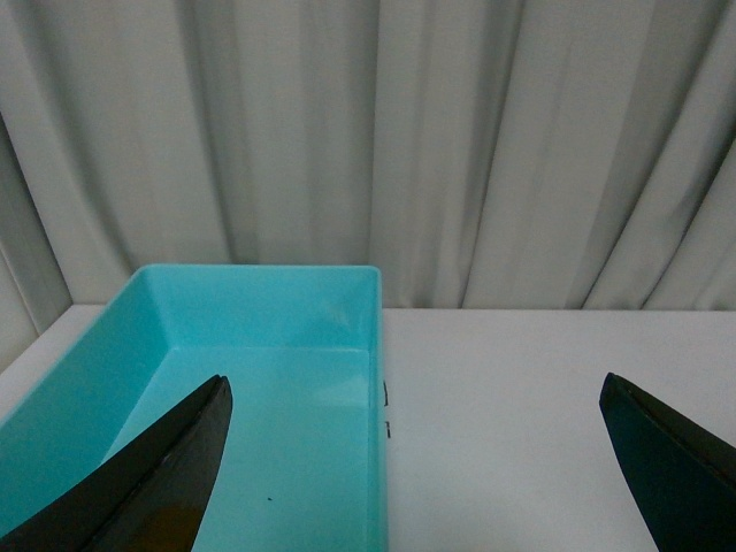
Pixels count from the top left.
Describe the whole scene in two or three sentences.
A teal, open-topped container sits on the left side of a pale, flat surface, with light grey curtains hanging behind it. Two dark gripper fingers reach in from the lower left and lower right. The right side of the surface looks mostly empty.

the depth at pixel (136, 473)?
around 6.9 centimeters

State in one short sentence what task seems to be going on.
No clear task is under way; the open gripper is just positioned over the work surface.

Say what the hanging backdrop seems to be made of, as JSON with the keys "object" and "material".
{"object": "backdrop", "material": "fabric"}

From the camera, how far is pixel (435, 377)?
around 47.6 centimeters

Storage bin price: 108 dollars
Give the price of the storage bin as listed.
108 dollars

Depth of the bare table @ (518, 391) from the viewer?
around 46.0 centimeters

